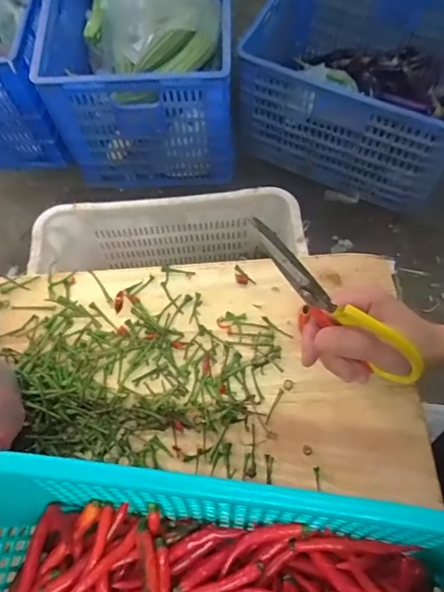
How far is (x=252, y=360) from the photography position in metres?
0.444

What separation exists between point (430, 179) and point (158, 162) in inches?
29.53

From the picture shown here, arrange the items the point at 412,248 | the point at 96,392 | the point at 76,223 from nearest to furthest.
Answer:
the point at 96,392
the point at 76,223
the point at 412,248

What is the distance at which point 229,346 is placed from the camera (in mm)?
450

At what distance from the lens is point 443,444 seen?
52.5cm

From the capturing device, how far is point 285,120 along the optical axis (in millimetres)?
1262

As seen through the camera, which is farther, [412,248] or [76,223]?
[412,248]

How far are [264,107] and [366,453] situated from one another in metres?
1.074

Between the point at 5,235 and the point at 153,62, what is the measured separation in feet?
2.181

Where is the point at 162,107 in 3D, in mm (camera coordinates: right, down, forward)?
(-147, -467, 1154)

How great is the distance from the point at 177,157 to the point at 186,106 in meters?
0.203

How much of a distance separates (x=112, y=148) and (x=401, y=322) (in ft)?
3.667

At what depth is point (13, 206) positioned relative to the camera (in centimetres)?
140.9

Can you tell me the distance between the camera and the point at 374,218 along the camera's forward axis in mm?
1336

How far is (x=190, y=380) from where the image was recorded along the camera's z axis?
17.27 inches

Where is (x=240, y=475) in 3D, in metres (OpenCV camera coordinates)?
(0.016, 0.158, 0.407)

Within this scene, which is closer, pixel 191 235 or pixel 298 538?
pixel 298 538

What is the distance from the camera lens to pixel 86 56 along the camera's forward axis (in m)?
1.449

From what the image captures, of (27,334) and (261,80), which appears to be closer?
(27,334)

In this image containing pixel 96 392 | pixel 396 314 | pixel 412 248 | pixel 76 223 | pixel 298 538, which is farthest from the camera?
pixel 412 248

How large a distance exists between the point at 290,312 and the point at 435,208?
110.6 cm

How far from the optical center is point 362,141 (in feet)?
3.862

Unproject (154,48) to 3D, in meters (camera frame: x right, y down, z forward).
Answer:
(-0.181, -0.664, 1.246)
